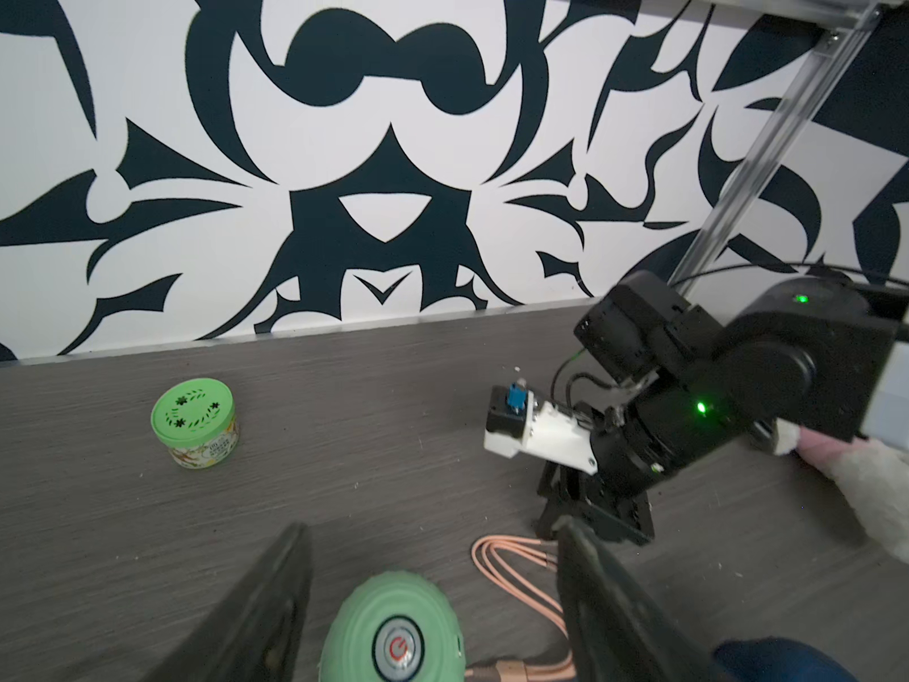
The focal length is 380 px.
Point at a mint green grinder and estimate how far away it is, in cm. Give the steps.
Location: (396, 635)
Endpoints: (330, 626), (459, 626)
Size in pixels = 459 - 330 = 129 px
Real size ~ 7.4 cm
Depth = focal length * real size / size in pixels = 380 * 7.4 / 129 = 21.8 cm
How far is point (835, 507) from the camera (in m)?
0.45
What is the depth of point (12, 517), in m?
0.32
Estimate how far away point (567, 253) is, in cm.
64.0
